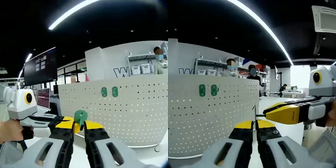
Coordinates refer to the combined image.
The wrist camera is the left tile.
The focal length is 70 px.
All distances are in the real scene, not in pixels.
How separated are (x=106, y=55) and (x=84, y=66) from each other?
1541 mm

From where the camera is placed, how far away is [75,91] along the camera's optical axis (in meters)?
0.429

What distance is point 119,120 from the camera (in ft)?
0.933

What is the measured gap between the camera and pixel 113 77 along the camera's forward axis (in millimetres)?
2674

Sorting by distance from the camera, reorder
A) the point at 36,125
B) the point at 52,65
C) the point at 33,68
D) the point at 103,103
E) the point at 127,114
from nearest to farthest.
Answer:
the point at 36,125, the point at 127,114, the point at 103,103, the point at 52,65, the point at 33,68

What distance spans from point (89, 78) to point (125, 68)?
1.503m

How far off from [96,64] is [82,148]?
284.1cm

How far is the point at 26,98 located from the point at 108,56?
3070 millimetres

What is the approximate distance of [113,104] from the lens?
0.304 m

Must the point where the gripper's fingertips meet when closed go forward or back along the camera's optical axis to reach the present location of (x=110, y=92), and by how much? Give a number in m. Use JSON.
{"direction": "forward", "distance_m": 0.186}

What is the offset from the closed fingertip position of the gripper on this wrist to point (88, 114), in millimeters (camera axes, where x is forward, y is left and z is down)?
(256, -24, 106)

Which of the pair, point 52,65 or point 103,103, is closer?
point 103,103

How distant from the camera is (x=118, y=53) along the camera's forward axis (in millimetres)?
2481

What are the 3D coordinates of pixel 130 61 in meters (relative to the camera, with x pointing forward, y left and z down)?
(2.140, -1.633, -0.804)

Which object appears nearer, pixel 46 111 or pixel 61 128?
pixel 61 128

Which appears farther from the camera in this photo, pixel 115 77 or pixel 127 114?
pixel 115 77

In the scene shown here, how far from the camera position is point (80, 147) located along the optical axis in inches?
12.27

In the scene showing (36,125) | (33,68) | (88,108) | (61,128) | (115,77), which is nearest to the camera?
(61,128)

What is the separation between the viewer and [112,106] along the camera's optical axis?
30.5 cm

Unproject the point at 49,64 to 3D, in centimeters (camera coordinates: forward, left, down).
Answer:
(66.0, 33.7, -19.2)

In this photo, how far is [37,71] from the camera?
710 millimetres

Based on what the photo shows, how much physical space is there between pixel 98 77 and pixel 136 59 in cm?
159.5

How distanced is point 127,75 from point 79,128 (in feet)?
9.188

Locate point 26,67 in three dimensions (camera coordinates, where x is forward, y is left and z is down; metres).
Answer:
(0.773, 0.782, -0.233)

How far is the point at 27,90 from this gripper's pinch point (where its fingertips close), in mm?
136

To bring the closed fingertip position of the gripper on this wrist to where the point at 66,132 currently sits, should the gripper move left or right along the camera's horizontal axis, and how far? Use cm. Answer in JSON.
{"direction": "left", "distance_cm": 1.9}

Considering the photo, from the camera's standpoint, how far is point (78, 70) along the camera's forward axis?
4.287m
